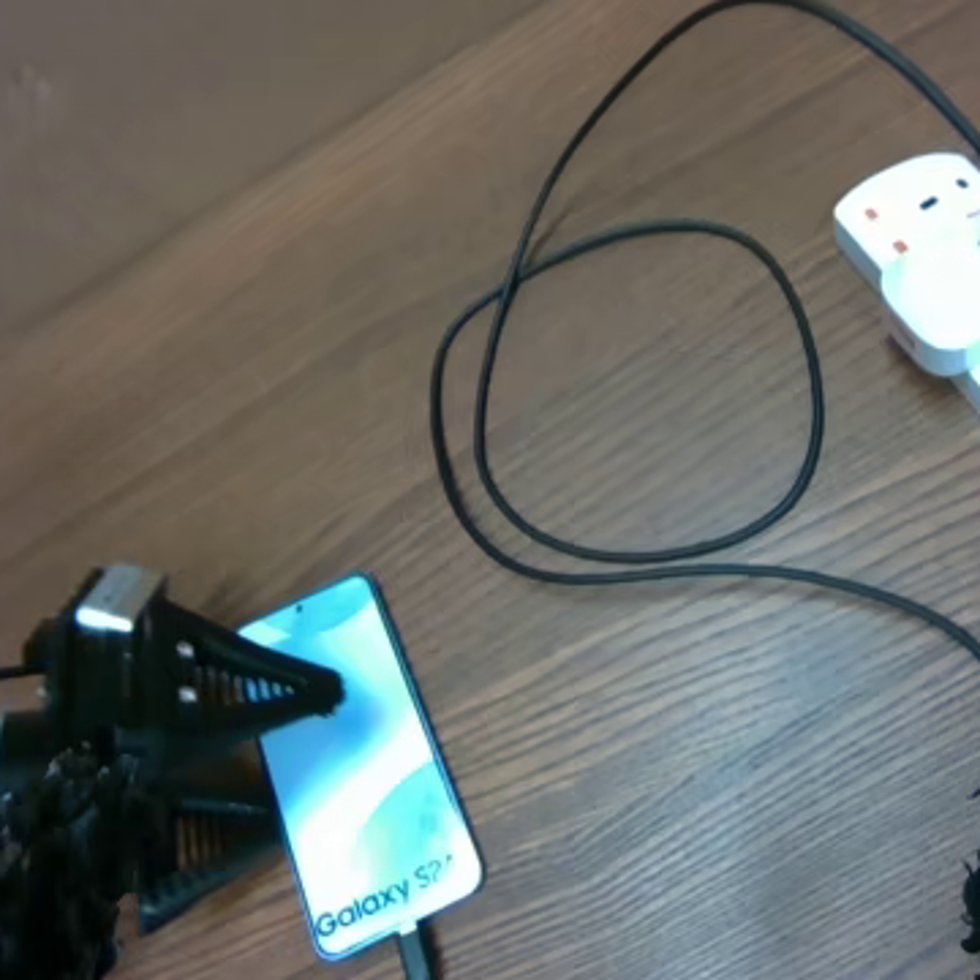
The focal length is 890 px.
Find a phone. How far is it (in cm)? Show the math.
Location: (377, 828)
Edges: (287, 606), (407, 927)
Size in pixels = √((407 − 287)² + (927 − 606)²) = 343 px
True size ≈ 16.1 cm
Distance from the camera = focal length × true size / size in pixels = 890 × 16.1 / 343 = 41.8 cm
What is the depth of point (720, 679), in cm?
37.6
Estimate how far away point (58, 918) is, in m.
0.082
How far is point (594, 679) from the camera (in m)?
0.392
